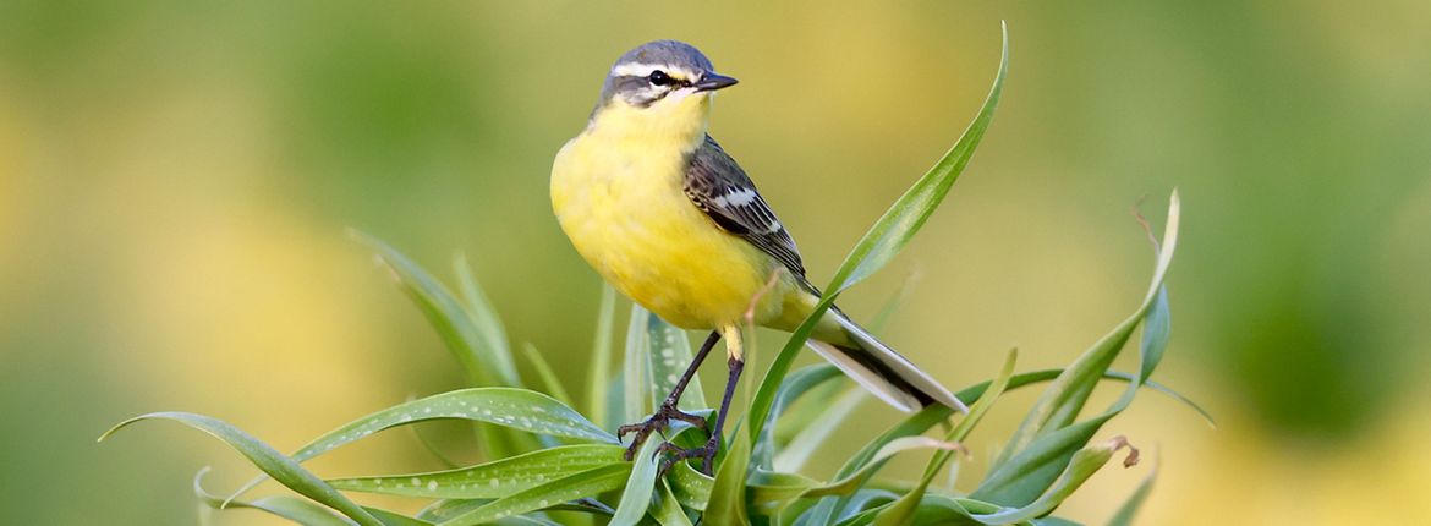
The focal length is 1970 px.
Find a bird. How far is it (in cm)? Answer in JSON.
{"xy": [697, 234], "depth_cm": 50.6}
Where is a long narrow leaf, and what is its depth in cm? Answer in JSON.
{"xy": [882, 245], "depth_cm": 39.3}
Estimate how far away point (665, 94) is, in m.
0.525
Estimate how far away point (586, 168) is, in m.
0.500
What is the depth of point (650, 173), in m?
0.506
